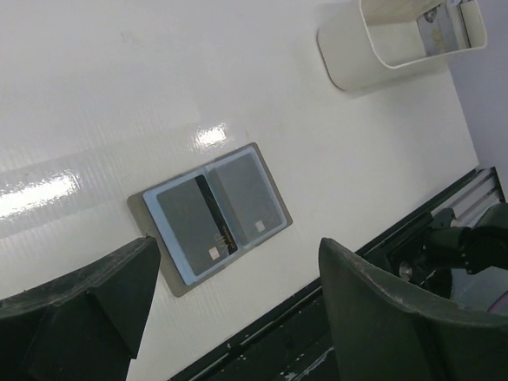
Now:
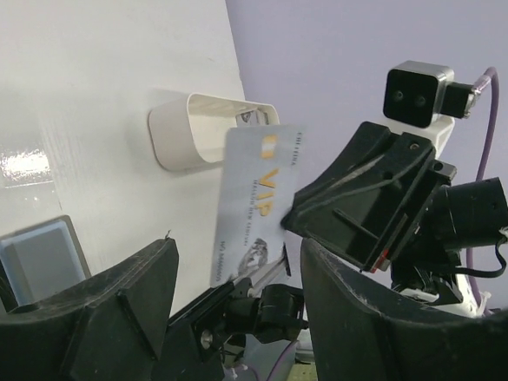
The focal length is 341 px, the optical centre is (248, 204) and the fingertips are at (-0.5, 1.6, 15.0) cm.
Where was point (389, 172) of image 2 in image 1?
out of view
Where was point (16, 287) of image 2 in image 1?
[221, 205]
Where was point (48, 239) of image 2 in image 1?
[241, 163]
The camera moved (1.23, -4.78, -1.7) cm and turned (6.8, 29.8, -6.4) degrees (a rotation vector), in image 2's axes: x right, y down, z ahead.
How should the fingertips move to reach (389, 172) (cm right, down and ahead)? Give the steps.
In image 1: out of view, so can't triangulate
Depth by eye ≈ 22.3 cm
Right of the camera = (x - centre x) · depth / focal length = (389 - 248) · 22.3 / 341 = 9.2 cm
Down from the camera = (y - centre y) · depth / focal length = (172 - 204) · 22.3 / 341 = -2.1 cm
Offset = (right, down, depth) - fingertips = (9.2, -2.1, 22.3) - (-0.5, 1.6, 15.0) = (9.7, -3.7, 7.3) cm
Between the fingers? no
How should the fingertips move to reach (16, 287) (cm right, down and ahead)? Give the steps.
In image 1: (221, 205)
Lens distortion: small
With the camera's turn undone = (221, 205) rotated by (-6.8, -29.8, 6.4) degrees = (12, 236)
Shift in y = 236 - 287 = -51 px
Pixels from centre = 236 - 204 = 32 px
Depth = (focal length · move down - pixels from centre · move ahead) / shift = (341 · (-4.78) - 32 · (-1.7)) / (-51) = (-1629.98 - (-54.4)) / (-51) = -1575.58 / (-51) = 30.9 cm
Right of the camera ≈ -21.4 cm
Down from the camera ≈ 7.7 cm
Offset = (right, down, depth) - fingertips = (-21.4, 7.7, 30.9) - (-0.5, 1.6, 15.0) = (-20.9, 6.1, 15.9) cm
Between the fingers? no
